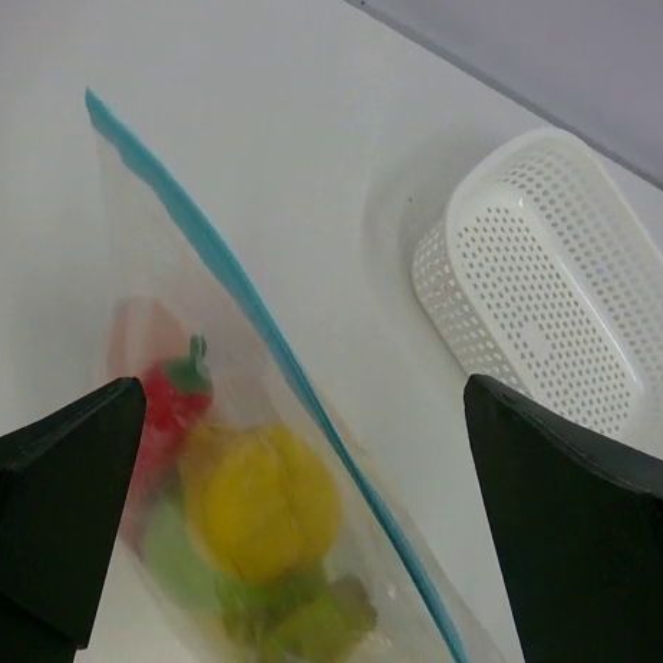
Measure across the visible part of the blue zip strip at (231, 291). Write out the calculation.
Real size ≈ 47.5 cm
Edges: (110, 111), (445, 608)
Apparent size = sqrt((445 - 110)^2 + (608 - 111)^2) = 599 px
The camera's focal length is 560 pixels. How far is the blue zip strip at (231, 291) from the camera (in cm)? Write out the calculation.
Distance from the camera = focal length * real size / apparent size = 560 * 47.5 / 599 = 44.4 cm
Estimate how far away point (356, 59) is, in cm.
54.9
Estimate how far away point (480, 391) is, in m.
0.139
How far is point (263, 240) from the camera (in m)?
0.458
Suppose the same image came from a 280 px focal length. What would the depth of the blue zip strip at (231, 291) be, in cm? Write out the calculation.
Distance from the camera = focal length * real size / apparent size = 280 * 47.5 / 599 = 22.2 cm
